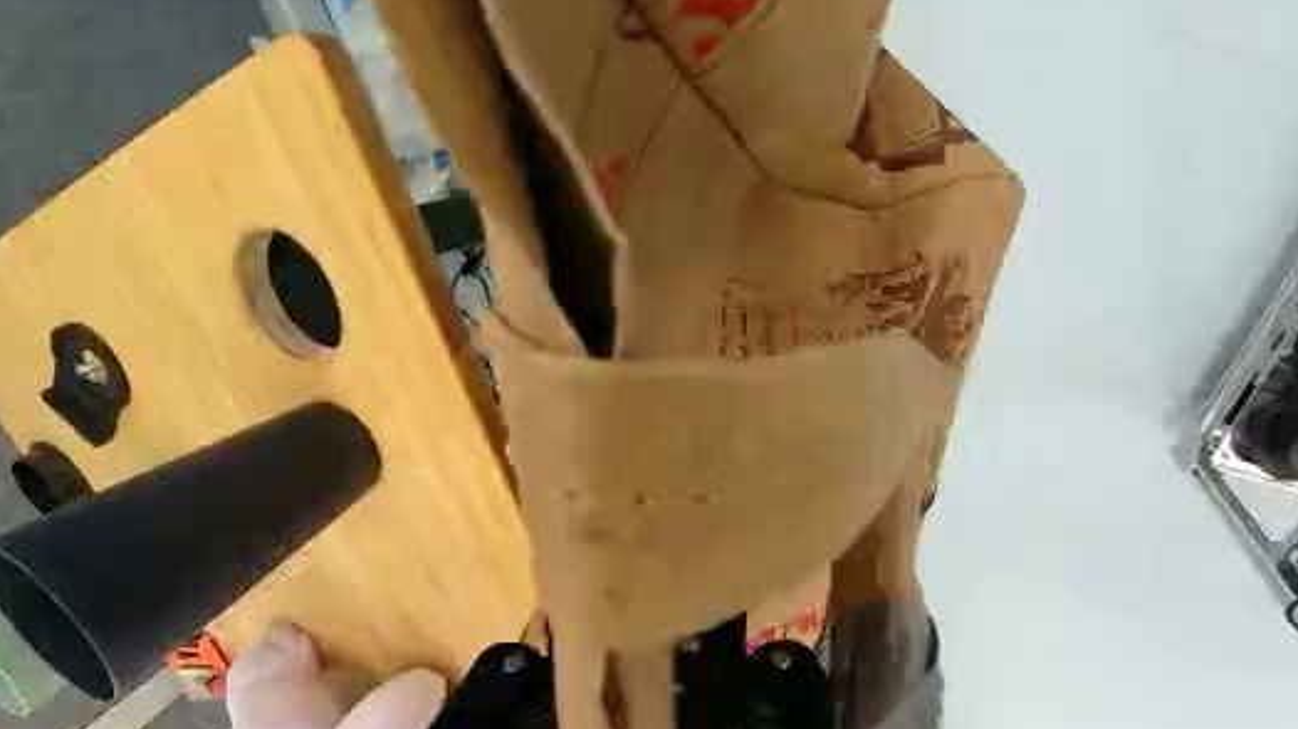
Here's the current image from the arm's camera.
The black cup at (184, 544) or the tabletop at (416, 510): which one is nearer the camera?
The black cup.
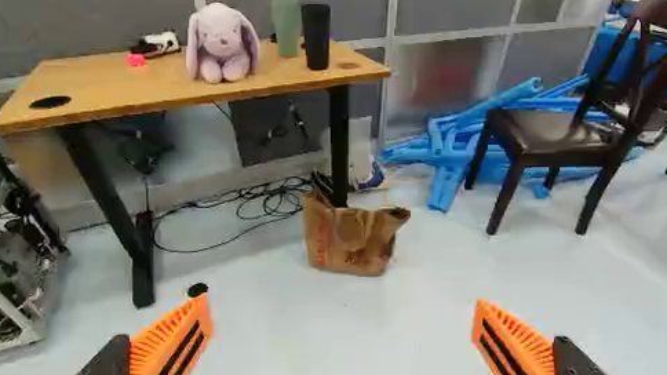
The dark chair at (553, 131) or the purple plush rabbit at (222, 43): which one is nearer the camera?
The purple plush rabbit.
